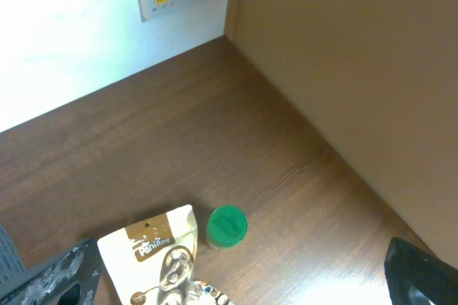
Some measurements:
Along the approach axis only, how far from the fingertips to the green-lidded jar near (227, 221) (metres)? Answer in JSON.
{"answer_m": 0.292}

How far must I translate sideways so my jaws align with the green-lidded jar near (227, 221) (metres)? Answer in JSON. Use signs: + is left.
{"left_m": 0.031}

